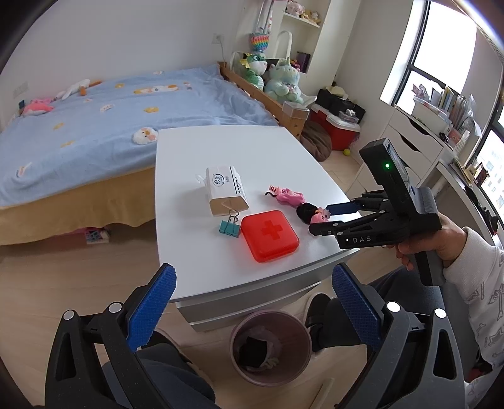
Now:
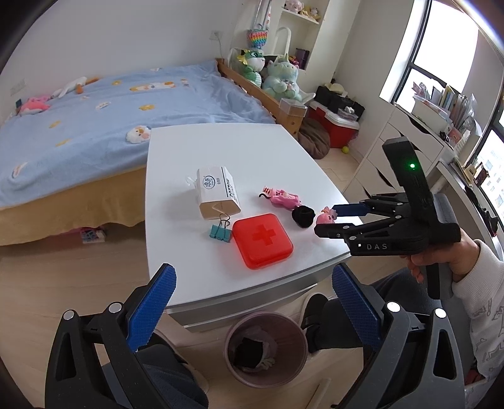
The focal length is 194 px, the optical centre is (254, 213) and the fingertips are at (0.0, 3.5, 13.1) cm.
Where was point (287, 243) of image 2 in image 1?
[293, 238]
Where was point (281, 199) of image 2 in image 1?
[286, 196]
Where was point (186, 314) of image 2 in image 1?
[195, 309]
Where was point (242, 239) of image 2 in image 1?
[251, 234]
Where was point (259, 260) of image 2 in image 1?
[267, 253]
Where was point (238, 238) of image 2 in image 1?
[247, 233]
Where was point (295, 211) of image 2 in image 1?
[299, 208]
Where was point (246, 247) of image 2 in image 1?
[254, 241]
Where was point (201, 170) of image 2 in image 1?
[210, 169]
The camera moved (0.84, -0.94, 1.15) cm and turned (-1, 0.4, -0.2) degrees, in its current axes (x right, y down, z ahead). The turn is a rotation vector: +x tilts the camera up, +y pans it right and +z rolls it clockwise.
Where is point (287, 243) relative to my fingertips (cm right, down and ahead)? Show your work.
Same point in image 1: (293, 238)
Lens distortion: small
With the camera's turn undone = (293, 238) rotated by (1, -0.4, 0.2) degrees = (291, 235)
Disparity in y = 235 - 243 = -8 px, too small to triangulate
Depth: about 23.2 cm
Right of the camera: about 4.1 cm
Down from the camera: about 3.6 cm
From the fingertips = (right, down, depth) - fingertips = (4.1, 3.6, 23.2) - (0.0, 3.5, 13.1) = (4.1, 0.1, 10.1) cm
Between the fingers? no
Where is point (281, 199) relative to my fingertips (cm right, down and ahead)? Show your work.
Same point in image 1: (286, 196)
Lens distortion: small
With the camera's turn undone = (286, 196) rotated by (1, -0.4, 0.2) degrees = (285, 193)
Disparity in y = 193 - 199 = -6 px, too small to triangulate
Depth: about 28.1 cm
Right of the camera = (x - centre x) * depth / focal length = (281 - 254) * 28.1 / 194 = 3.9 cm
Down from the camera = (y - centre y) * depth / focal length = (199 - 213) * 28.1 / 194 = -2.0 cm
From the fingertips = (right, down, depth) - fingertips = (3.9, -2.0, 28.1) - (0.0, 3.5, 13.1) = (3.9, -5.5, 15.0) cm
Between the fingers? no
